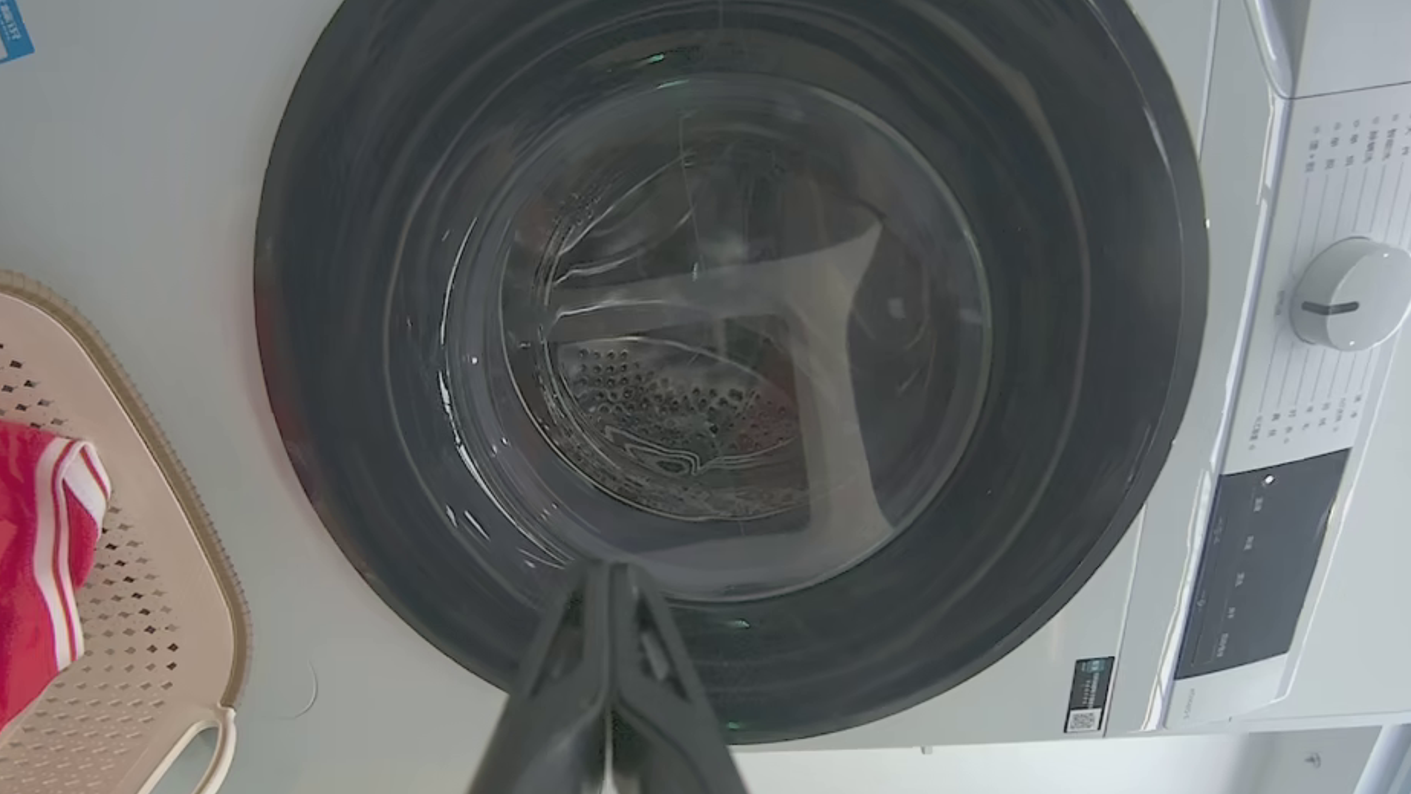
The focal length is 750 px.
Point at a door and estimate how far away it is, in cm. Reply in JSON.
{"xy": [734, 322], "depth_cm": 42.5}
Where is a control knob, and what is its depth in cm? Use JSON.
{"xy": [1353, 289], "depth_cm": 34.3}
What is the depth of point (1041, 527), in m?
0.381
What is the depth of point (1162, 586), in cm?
44.1
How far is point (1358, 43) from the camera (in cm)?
30.3
